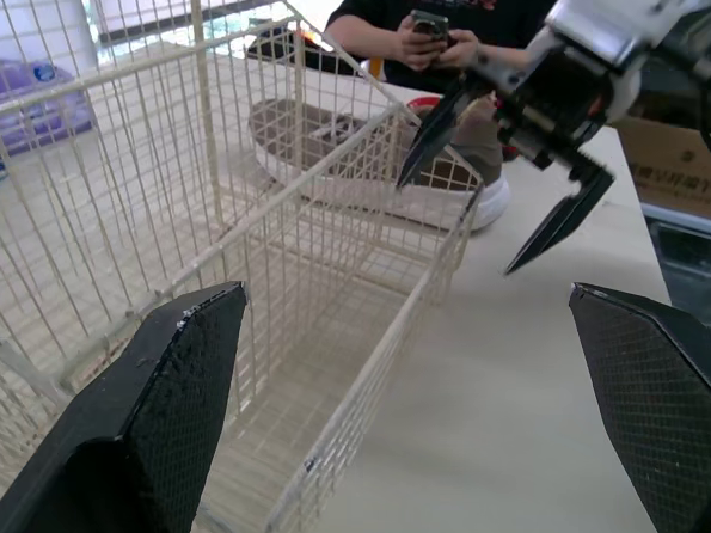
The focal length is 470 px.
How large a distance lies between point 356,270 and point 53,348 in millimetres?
217

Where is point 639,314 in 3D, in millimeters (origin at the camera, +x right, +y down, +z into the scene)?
(46, 8, 75)

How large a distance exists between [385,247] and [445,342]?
10.8 centimetres

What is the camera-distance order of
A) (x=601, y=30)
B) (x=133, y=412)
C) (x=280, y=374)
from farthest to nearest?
(x=280, y=374) → (x=601, y=30) → (x=133, y=412)

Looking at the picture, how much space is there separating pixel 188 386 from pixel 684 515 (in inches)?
2.88

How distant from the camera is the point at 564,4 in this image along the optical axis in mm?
221

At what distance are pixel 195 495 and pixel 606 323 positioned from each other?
3.01 inches

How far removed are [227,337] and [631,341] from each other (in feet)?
0.232

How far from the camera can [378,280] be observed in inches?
14.90

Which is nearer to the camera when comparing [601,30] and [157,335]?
[157,335]

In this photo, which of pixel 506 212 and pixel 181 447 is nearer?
pixel 181 447

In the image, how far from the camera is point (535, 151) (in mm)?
263

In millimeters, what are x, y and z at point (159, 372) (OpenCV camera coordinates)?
(-26, 14, 63)

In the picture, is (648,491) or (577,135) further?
(577,135)

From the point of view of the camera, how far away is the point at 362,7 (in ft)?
3.303

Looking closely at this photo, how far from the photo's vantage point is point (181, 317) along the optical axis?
0.073 metres

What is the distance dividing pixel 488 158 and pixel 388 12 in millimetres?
776

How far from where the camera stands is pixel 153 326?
0.073 m

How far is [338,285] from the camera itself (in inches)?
14.58

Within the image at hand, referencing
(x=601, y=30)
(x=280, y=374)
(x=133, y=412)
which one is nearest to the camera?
(x=133, y=412)

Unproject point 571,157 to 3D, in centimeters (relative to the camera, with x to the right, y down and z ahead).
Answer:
(11.4, -5.8, 24.6)

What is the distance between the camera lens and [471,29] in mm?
1014

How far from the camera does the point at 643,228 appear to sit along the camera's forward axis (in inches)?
18.93
